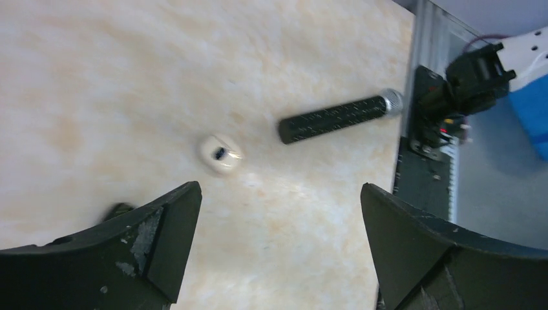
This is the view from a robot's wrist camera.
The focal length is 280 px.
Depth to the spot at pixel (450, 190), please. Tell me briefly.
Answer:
From where the picture was taken, the spot at pixel (450, 190) is about 49.5 centimeters away.
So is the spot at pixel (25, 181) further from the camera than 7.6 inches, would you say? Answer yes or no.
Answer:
Yes
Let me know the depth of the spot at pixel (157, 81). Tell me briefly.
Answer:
The estimated depth of the spot at pixel (157, 81) from the camera is 38.1 centimeters.
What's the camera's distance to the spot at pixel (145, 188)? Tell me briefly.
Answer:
The distance between the lens and the spot at pixel (145, 188) is 33.7 centimeters.
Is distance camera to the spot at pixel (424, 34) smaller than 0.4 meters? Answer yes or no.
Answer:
No
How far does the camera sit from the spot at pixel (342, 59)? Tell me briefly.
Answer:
Along the camera's viewing axis, the spot at pixel (342, 59) is 51.1 centimeters out.
